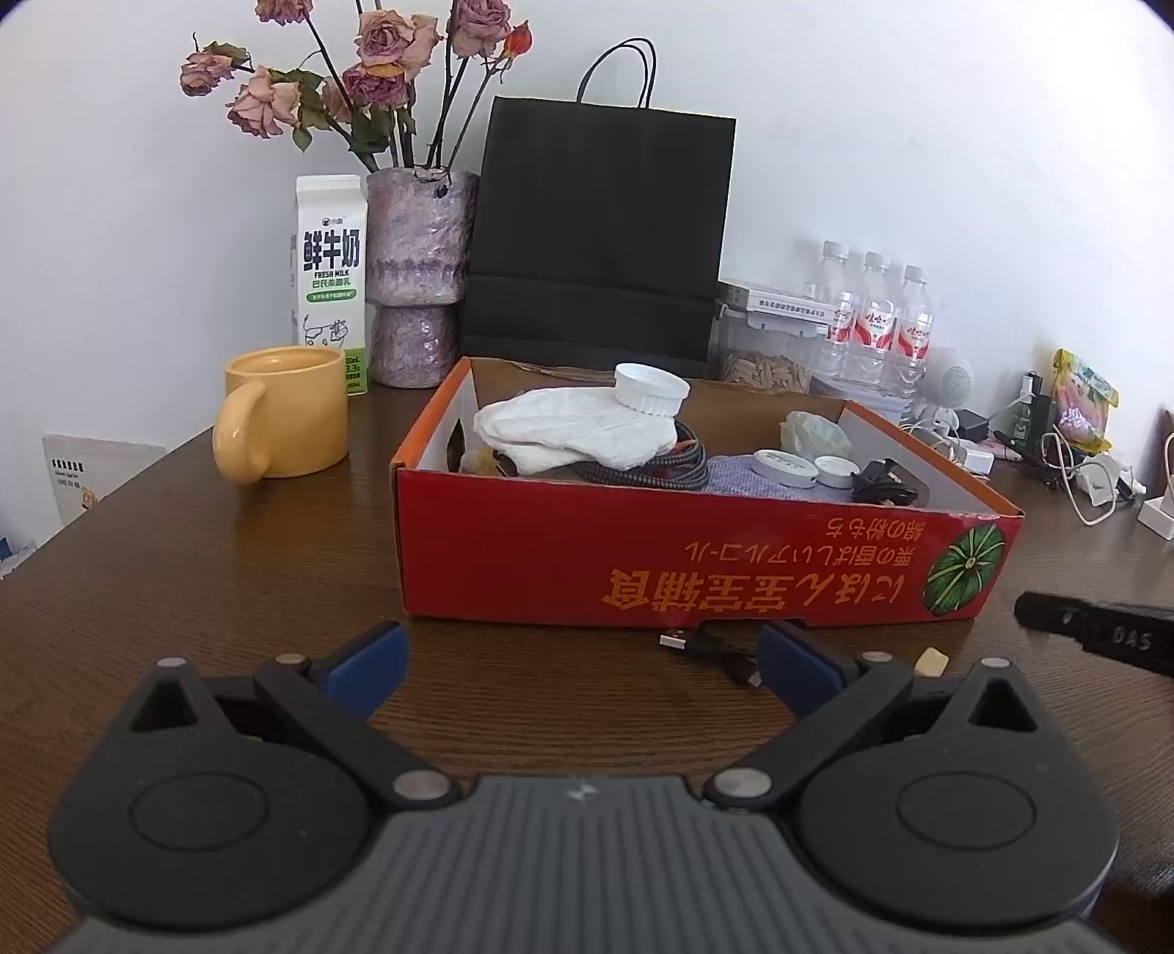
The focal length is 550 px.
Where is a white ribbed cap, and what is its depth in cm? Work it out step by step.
Pixel: (650, 388)
Endpoints: (615, 380), (683, 401)
Size in pixels = √((683 − 615)² + (401 − 380)²) = 71 px
Real size ≈ 3.7 cm
Distance = focal length × real size / size in pixels = 550 × 3.7 / 71 = 28.7 cm
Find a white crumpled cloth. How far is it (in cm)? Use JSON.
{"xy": [579, 434], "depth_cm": 25.3}
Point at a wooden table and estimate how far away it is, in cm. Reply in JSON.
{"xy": [219, 587], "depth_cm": 22.9}
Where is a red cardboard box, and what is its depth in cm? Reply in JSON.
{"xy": [660, 557], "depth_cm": 22.1}
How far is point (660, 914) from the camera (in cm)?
3.9
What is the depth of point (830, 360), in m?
0.606
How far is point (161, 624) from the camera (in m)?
0.196
